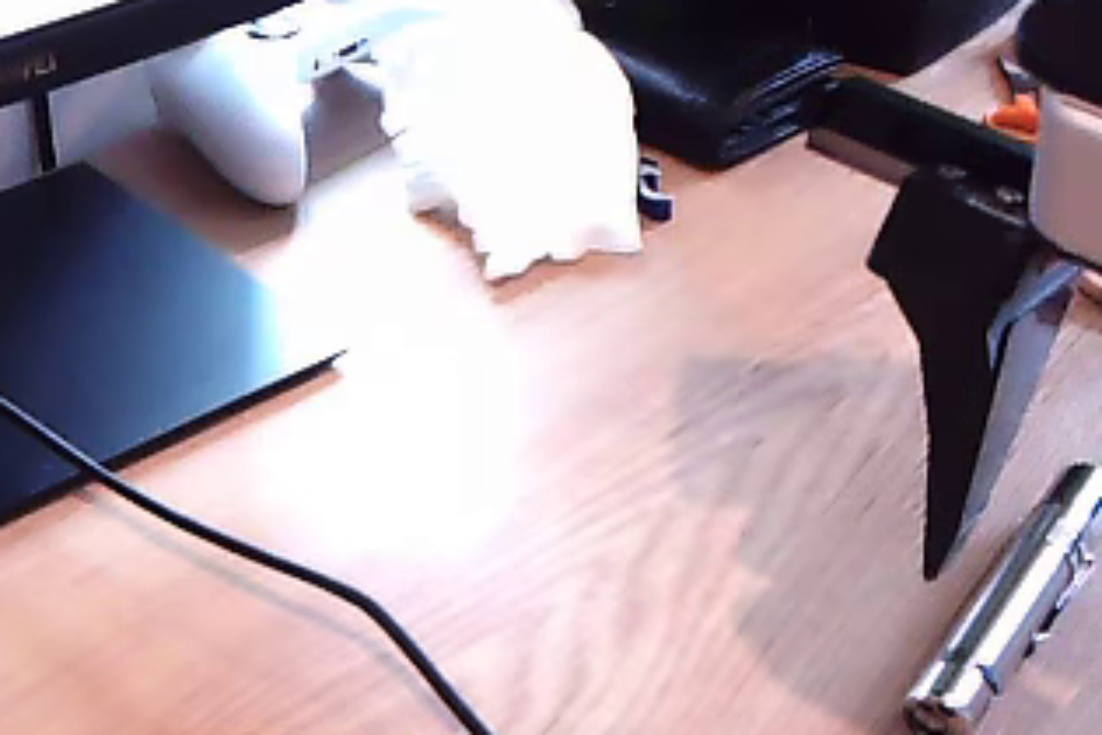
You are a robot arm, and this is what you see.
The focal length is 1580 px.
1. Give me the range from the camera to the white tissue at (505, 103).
about 58.2 centimeters
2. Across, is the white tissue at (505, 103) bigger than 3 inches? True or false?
true
